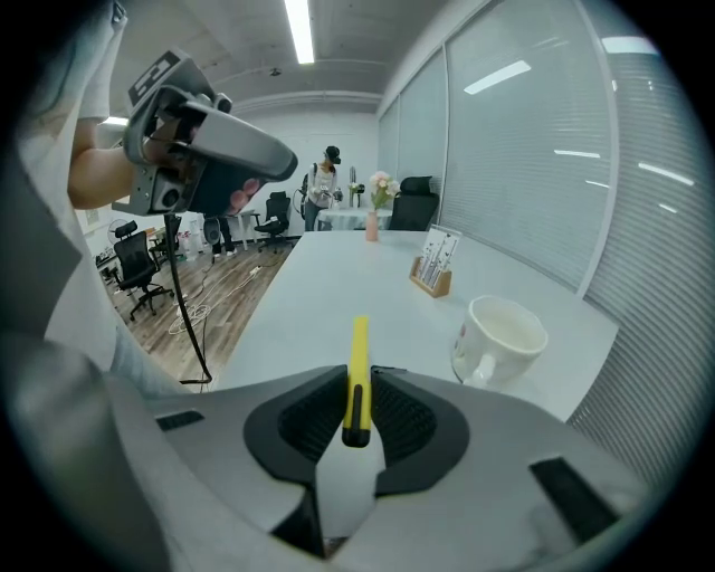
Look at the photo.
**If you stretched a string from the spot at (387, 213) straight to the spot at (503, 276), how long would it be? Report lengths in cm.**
159.3 cm.

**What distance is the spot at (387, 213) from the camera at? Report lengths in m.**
1.849 m.

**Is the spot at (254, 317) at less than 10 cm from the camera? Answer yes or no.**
No.

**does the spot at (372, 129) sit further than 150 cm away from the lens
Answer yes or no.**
Yes.

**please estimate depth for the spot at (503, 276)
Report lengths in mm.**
466 mm.

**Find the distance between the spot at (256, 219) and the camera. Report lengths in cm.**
293.6 cm.

